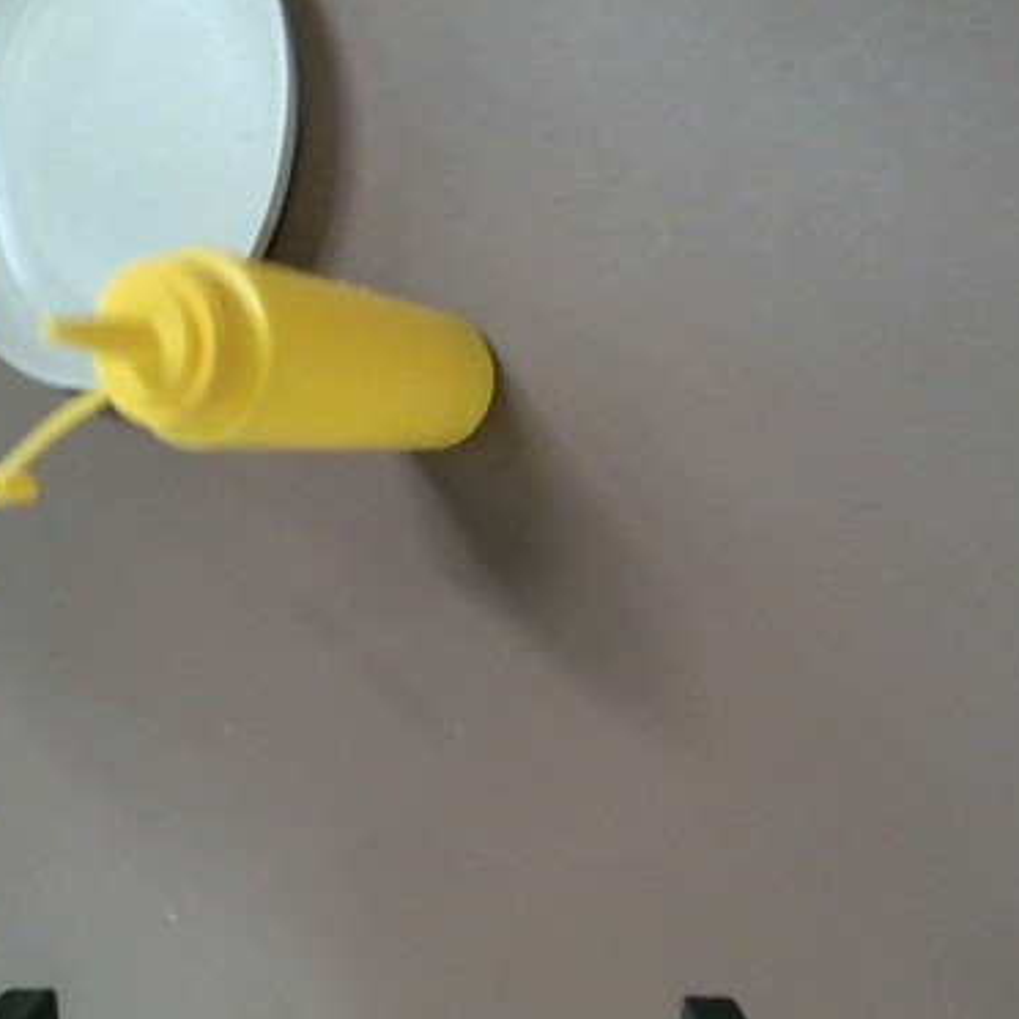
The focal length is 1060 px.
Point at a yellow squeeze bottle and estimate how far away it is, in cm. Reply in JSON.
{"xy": [294, 354], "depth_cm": 25.8}
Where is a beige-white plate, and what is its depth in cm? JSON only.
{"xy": [102, 135], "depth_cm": 43.0}
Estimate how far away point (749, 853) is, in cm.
34.6
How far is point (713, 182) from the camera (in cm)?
32.5
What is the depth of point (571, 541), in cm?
36.3
